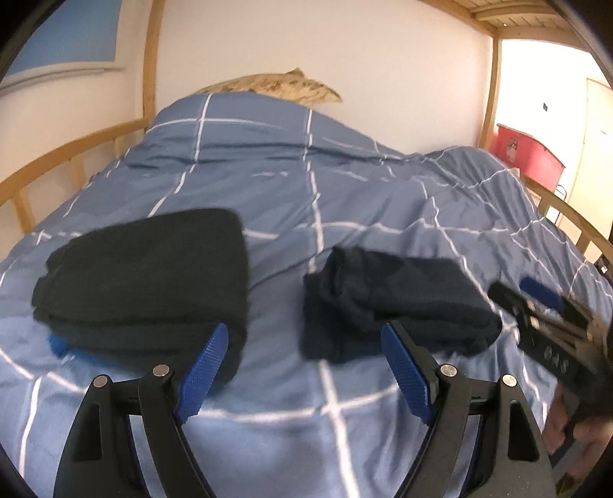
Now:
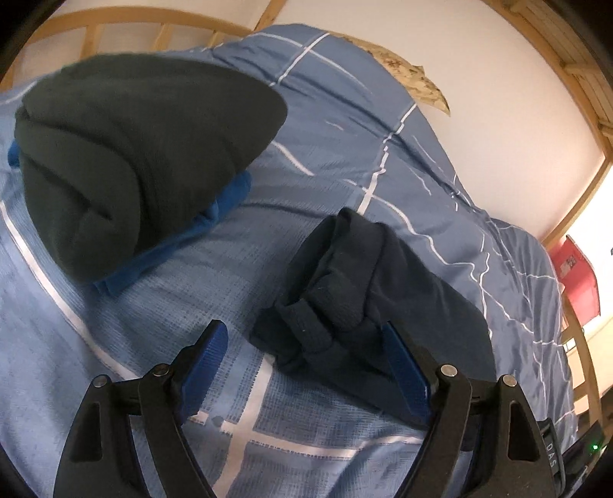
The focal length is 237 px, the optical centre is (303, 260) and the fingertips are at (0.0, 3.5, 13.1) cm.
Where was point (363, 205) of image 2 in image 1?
[319, 239]
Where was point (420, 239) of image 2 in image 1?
[370, 231]
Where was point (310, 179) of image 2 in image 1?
[276, 241]
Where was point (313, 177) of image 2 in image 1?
[277, 239]
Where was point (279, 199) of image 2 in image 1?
[268, 271]
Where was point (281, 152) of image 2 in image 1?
[245, 235]
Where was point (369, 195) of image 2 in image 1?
[320, 227]
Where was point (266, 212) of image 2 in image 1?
[266, 284]
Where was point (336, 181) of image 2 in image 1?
[293, 231]
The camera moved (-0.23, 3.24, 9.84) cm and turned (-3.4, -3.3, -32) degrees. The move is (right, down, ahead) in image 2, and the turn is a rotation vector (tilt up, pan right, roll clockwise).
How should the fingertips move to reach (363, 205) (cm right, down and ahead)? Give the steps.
In image 1: (319, 239)
Lens distortion: small
With the camera's turn undone = (319, 239) rotated by (3.4, 3.3, 32) degrees = (345, 241)
Parallax in y = 241 − 205 = 36 px
Pixels from centre = 241 − 260 = -19 px
Depth = (focal length × move down − pixels from centre × move ahead) ÷ parallax = (237 × 3.24 − (-19) × 9.84) ÷ 36 = (767.88 − (-186.96)) ÷ 36 = 954.84 ÷ 36 = 26.5 cm
Right of the camera ≈ 7.0 cm
Down from the camera ≈ -6.5 cm
From the fingertips = (right, down, depth) − fingertips = (7.0, -6.5, 26.5) − (0.0, 3.5, 13.1) = (7.0, -10.0, 13.4) cm
Between the fingers? no
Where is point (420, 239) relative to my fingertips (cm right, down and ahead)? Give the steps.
In image 1: (370, 231)
Lens distortion: too large to triangulate
Depth ≈ 30.7 cm
Right of the camera ≈ 16.6 cm
Down from the camera ≈ -3.1 cm
From the fingertips = (right, down, depth) − fingertips = (16.6, -3.1, 30.7) − (0.0, 3.5, 13.1) = (16.6, -6.6, 17.6) cm
Between the fingers? no
